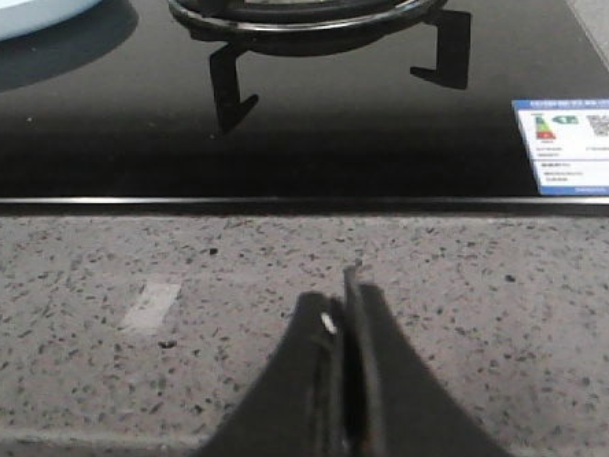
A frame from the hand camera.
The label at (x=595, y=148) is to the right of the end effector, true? yes
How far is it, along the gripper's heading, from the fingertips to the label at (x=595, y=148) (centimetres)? 13.2 centimeters
